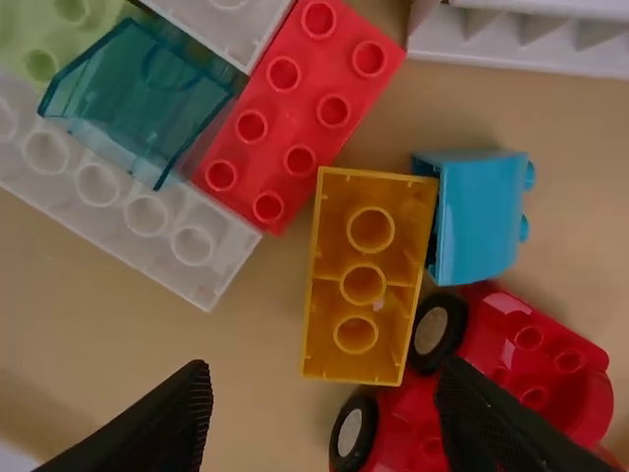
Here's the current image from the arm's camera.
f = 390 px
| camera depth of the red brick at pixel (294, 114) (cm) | 10.4 |
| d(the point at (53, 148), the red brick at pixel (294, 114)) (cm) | 7.0 |
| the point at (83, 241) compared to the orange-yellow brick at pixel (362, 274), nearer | orange-yellow brick at pixel (362, 274) |
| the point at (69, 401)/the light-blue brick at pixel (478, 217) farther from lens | point at (69, 401) |
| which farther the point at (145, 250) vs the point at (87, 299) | point at (87, 299) |
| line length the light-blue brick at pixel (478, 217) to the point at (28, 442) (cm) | 19.2 |
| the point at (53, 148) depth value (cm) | 10.8 |
